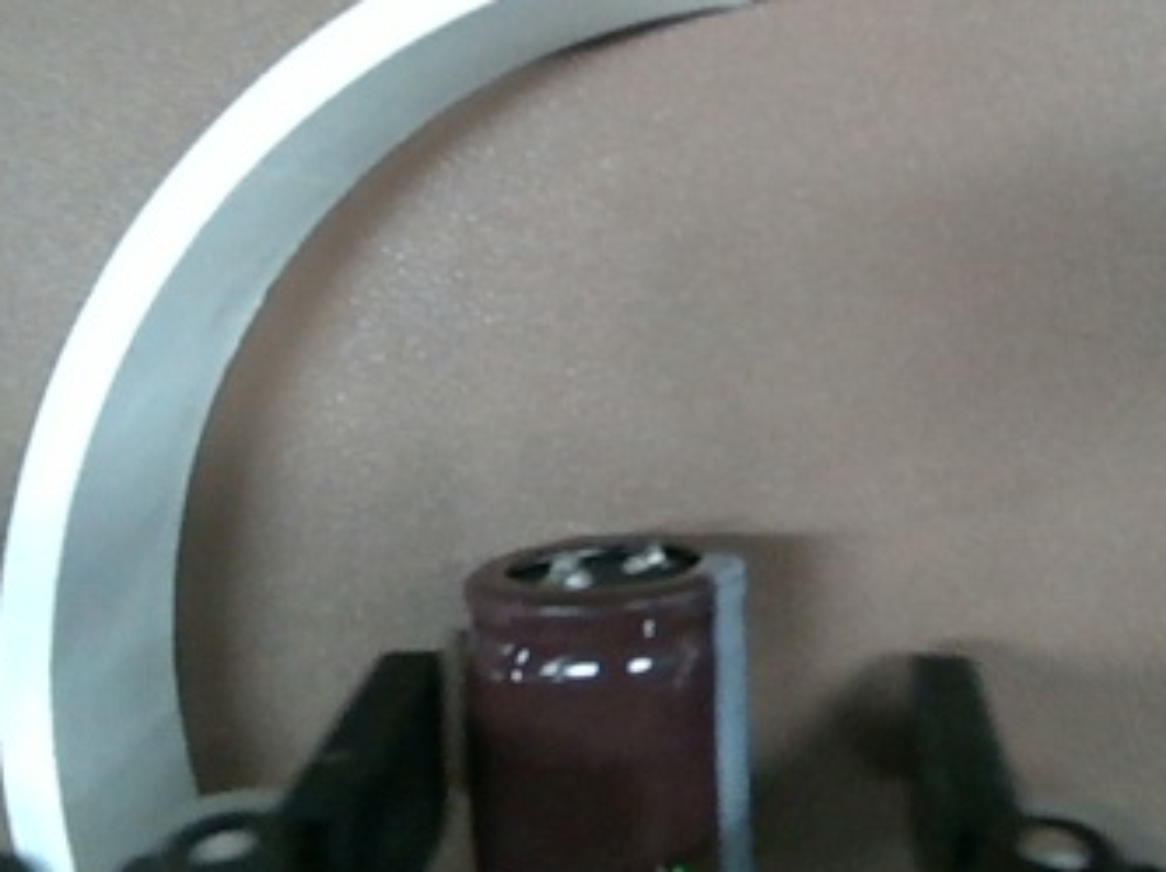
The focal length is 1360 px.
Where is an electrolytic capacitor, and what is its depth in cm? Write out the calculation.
Position in the image: (611, 642)
Edges: (474, 819), (747, 807)
Apparent span = sqrt((747 - 474)**2 + (819 - 807)**2) = 273 px
Actual span ~ 2.6 cm
Distance from the camera = focal length * actual span / apparent span = 1360 * 2.6 / 273 = 13.0 cm
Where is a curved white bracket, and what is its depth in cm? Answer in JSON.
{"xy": [96, 768], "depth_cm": 14.9}
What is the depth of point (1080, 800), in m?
0.156
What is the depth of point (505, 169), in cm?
16.2
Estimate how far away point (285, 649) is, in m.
0.166
